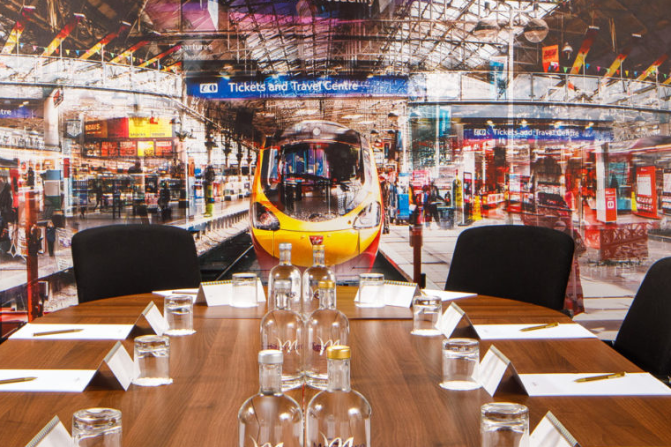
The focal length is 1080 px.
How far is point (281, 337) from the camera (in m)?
3.062
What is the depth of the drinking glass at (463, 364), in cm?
270.7
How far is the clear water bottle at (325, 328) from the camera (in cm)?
308.0
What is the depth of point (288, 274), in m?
3.654
